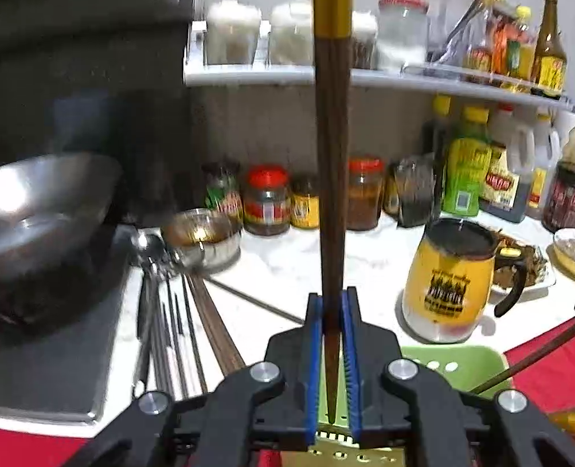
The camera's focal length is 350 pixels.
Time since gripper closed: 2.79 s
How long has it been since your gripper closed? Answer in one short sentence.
It has been 2.79 s since the gripper closed.
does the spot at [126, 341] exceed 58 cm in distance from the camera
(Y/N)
N
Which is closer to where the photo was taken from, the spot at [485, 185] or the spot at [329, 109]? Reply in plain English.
That's the spot at [329, 109].
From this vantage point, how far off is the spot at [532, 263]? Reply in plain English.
Close to 48.9 cm.
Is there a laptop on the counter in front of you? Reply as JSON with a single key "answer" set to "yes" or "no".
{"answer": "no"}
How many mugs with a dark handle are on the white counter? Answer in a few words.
Just one mug
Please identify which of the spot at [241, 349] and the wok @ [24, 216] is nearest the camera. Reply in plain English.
The spot at [241, 349] is the nearer one.
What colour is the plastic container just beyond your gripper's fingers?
The plastic container is light green.
